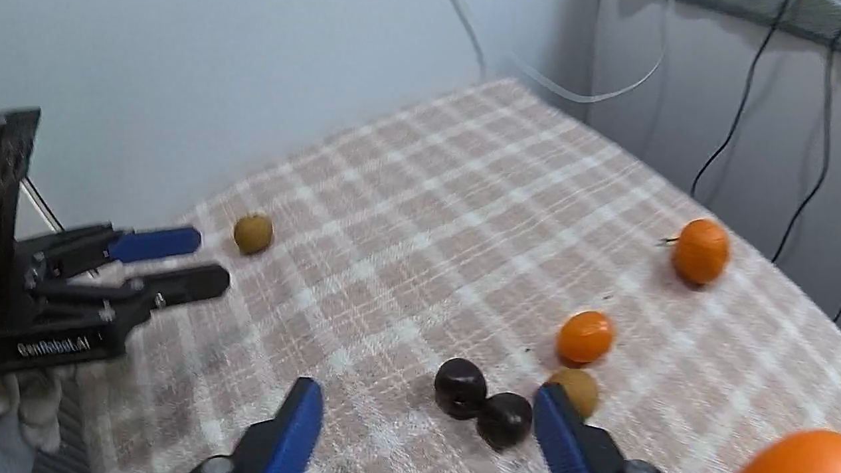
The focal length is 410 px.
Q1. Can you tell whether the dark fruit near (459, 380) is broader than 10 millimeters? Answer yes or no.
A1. yes

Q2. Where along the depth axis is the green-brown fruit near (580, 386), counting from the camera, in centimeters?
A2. 16.3 centimeters

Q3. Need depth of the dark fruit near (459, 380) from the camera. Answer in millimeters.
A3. 173 millimeters

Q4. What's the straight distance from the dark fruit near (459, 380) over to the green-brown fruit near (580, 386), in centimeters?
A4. 5.3 centimeters

